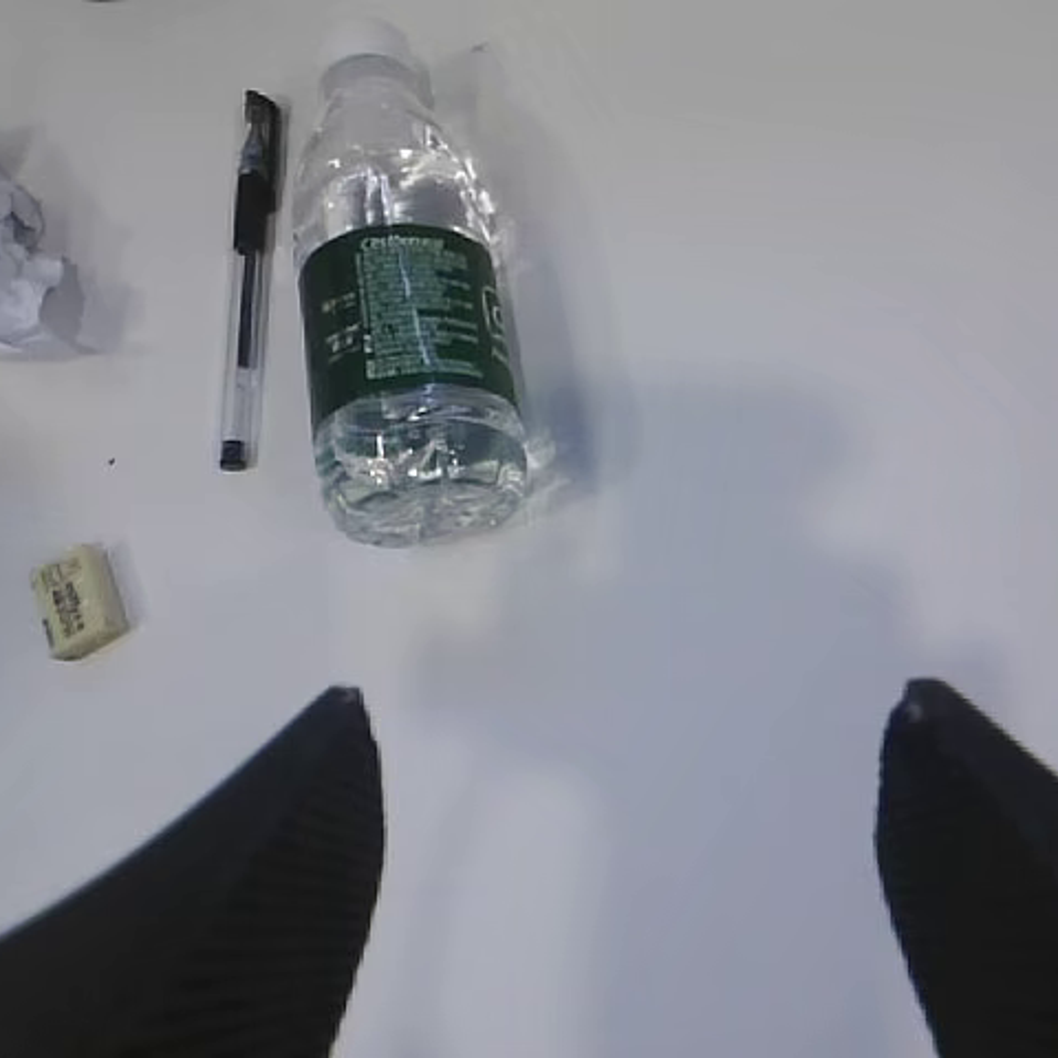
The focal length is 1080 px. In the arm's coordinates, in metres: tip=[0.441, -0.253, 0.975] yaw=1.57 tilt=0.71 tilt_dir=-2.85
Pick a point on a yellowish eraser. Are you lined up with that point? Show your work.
Yellowish eraser: pixel (78, 596)
Spot straight below the gripper: (774, 738)
Error right in the image ~ -0.222 m
Error up in the image ~ 0.047 m
Image right, in the arm's axes = (cos(yaw), sin(yaw)) = (cos(1.57), sin(1.57)) = (0.001, 1.000)
Image up, in the arm's axes = (-sin(yaw), cos(yaw)) = (-1.000, 0.001)
Move = error right * image right + error up * image up = -0.222 * (0.001, 1.000) + 0.047 * (-1.000, 0.001) = (-0.047, -0.222) m
Target = tip + move = (0.441, -0.253) + (-0.047, -0.222) = (0.394, -0.475) m
Distance to move = sqrt((-0.047)**2 + (-0.222)**2) = 0.227 m
Lined up (within 0.02 m)? 0.227 >= 0.02, so no
